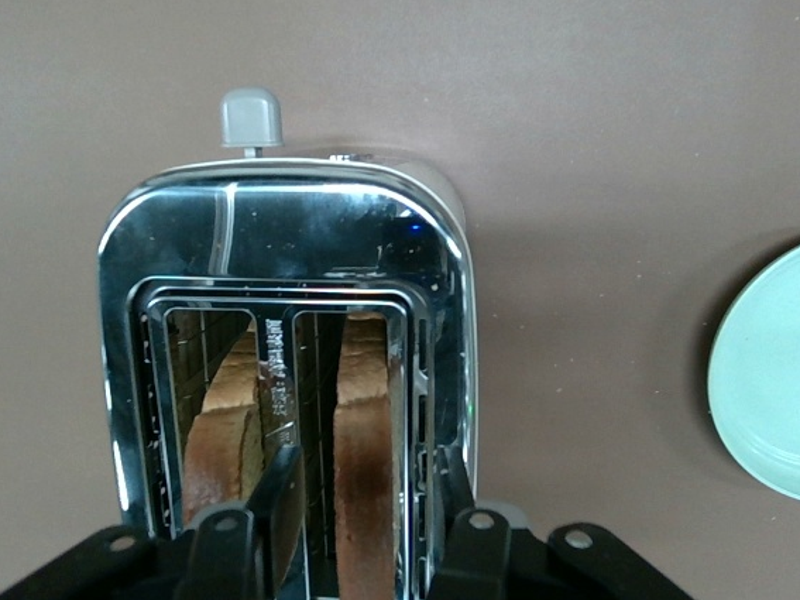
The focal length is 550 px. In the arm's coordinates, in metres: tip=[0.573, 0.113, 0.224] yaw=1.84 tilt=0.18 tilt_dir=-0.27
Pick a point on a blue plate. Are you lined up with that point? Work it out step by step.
Blue plate: pixel (779, 369)
Spot straight below the gripper: (377, 439)
Error right in the image ≈ 0.251 m
Error up in the image ≈ -0.064 m (as if seen from straight overhead; perspective puts the point's pixel above the landing spot)
Image right, in the arm's axes = (cos(yaw), sin(yaw)) = (cos(1.84), sin(1.84)) = (-0.266, 0.964)
Image up, in the arm's axes = (-sin(yaw), cos(yaw)) = (-0.964, -0.266)
Move = error right × image right + error up × image up = 0.251 × (-0.266, 0.964) + (-0.064) × (-0.964, -0.266) = (-0.005, 0.259) m
Target = tip + move = (0.573, 0.113) + (-0.005, 0.259) = (0.568, 0.372) m
Distance to move = √((-0.005)² + 0.259²) = 0.259 m
Lined up (within 0.02 m)? 0.259 ≥ 0.02, so no
